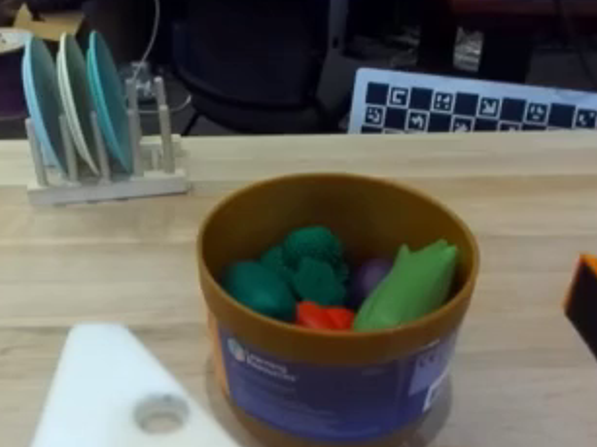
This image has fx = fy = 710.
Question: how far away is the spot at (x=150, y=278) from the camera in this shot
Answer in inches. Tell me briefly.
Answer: I'd estimate 19.2 inches.

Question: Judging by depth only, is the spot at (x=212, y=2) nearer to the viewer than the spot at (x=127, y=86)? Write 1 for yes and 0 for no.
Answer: 0

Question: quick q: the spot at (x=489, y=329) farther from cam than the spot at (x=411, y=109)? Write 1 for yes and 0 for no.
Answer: 0

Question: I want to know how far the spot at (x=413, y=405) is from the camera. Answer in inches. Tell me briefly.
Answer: Estimated at 13.4 inches.

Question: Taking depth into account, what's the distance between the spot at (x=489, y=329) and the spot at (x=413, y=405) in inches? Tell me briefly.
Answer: Best guess: 5.1 inches.

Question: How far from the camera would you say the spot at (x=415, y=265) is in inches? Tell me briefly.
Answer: Maybe 14.2 inches.

